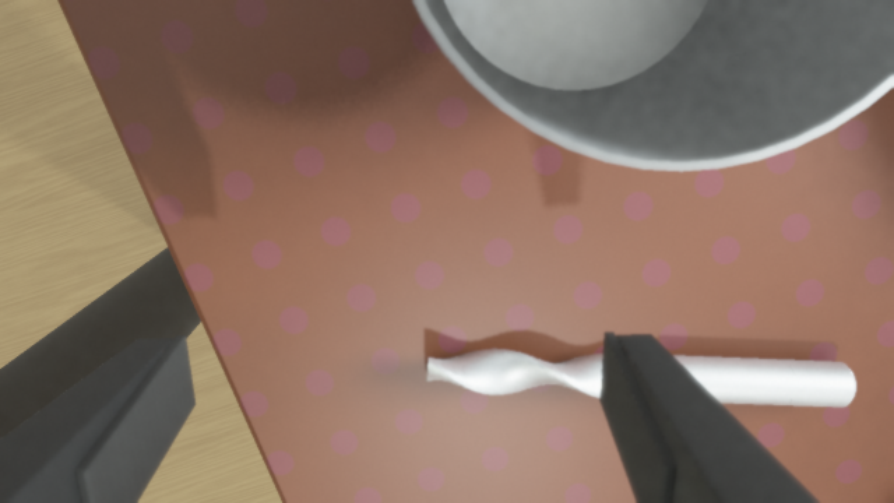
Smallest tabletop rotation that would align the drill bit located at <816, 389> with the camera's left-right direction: 3°
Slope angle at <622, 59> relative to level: 0°
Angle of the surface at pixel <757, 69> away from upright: 5°
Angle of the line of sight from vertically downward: 15°
